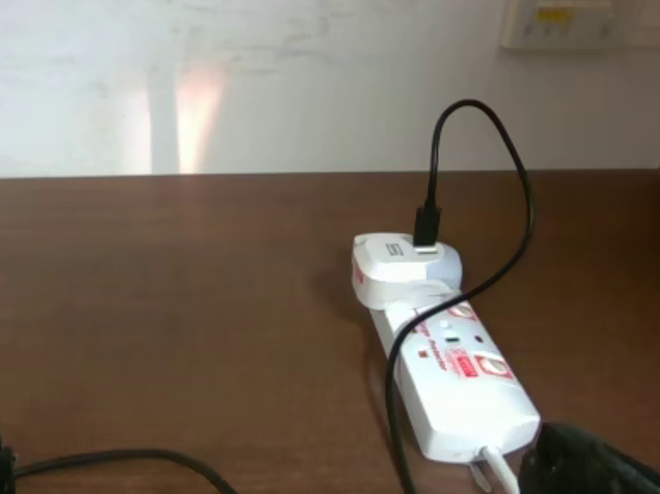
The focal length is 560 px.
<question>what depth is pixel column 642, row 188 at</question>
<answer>66.3 centimetres</answer>
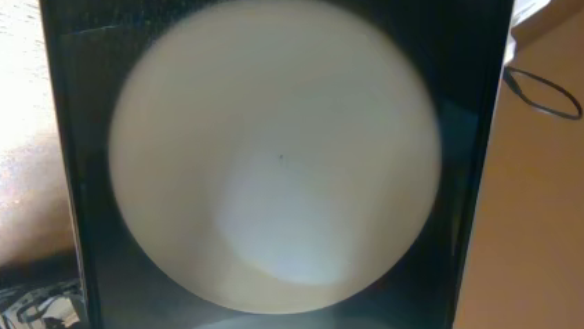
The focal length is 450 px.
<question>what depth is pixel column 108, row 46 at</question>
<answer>7.1 centimetres</answer>
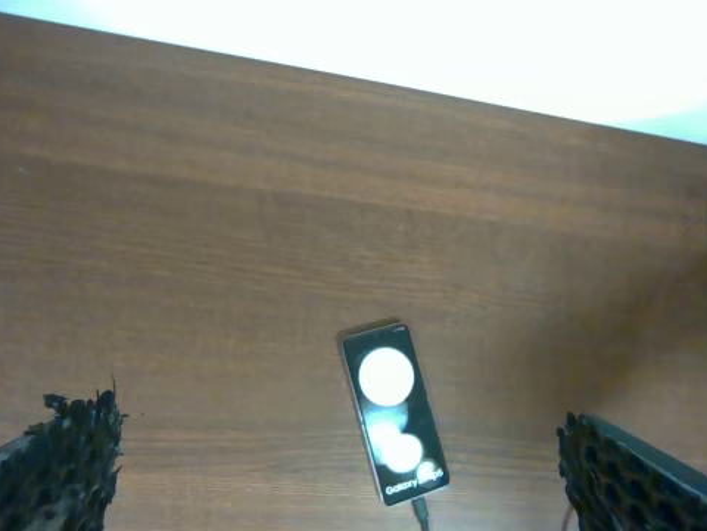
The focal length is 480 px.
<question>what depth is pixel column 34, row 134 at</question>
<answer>45.9 centimetres</answer>
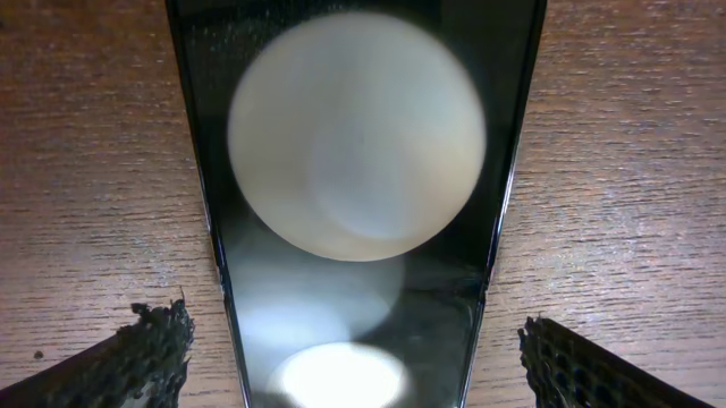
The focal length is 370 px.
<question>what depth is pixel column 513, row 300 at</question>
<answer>10.9 centimetres</answer>
